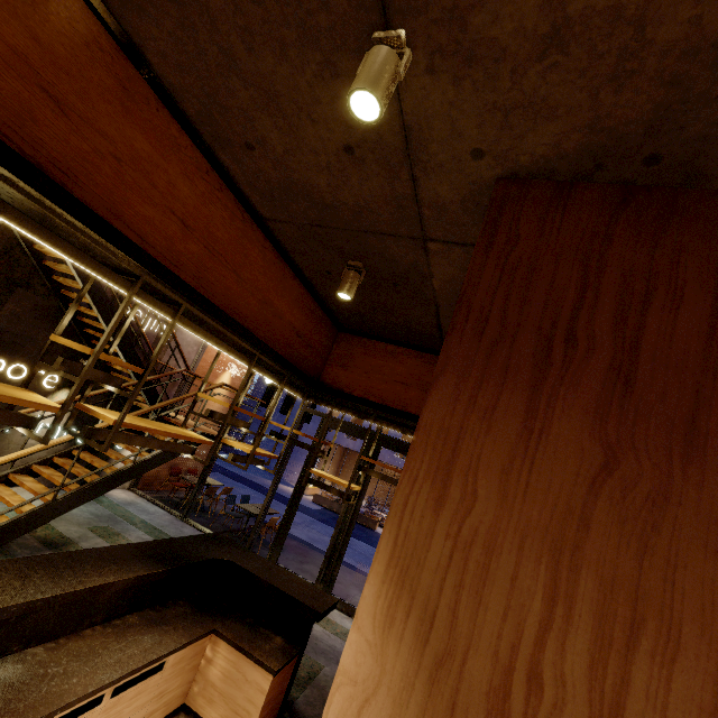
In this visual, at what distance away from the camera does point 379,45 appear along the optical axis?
56.7 inches

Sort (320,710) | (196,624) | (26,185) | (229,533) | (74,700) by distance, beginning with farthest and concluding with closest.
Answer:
(229,533)
(320,710)
(196,624)
(74,700)
(26,185)

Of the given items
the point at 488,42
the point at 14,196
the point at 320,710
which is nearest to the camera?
the point at 488,42

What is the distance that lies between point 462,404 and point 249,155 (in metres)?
2.22

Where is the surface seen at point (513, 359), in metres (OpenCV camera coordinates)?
(0.68, 0.00, 1.58)

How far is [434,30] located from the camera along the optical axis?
142cm

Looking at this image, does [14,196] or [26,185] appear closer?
[26,185]

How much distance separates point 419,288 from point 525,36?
6.96 ft

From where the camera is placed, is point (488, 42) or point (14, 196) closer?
point (488, 42)

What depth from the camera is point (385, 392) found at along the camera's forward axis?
480 cm

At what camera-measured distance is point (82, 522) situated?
6.86 metres

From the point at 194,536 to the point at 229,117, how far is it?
16.3ft

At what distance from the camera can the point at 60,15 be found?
1732mm

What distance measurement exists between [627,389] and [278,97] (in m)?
2.23

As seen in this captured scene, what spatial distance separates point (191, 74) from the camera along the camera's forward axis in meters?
2.04

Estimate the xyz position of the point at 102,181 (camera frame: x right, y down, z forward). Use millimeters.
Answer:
(-1477, -1024, 2068)

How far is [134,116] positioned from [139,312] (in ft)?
25.3

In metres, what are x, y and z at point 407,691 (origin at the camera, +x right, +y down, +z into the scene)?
(0.17, 1.18, 1.28)

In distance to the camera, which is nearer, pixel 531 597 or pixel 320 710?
pixel 531 597

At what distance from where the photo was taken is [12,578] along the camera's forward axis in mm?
2760

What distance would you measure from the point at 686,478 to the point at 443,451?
838 millimetres

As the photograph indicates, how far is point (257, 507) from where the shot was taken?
976 cm

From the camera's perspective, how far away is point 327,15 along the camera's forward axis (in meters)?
1.51
